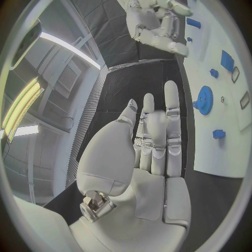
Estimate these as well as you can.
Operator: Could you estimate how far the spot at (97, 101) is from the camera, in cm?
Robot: It's 123.6 cm away.
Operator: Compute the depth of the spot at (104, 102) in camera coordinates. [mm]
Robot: Close to 1093 mm.
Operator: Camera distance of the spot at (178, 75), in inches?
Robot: Looks like 27.1 in.
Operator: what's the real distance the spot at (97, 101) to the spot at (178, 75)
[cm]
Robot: It's about 135.7 cm.
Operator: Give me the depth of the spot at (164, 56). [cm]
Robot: The spot at (164, 56) sits about 84.7 cm away.
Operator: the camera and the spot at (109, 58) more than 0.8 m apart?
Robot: yes
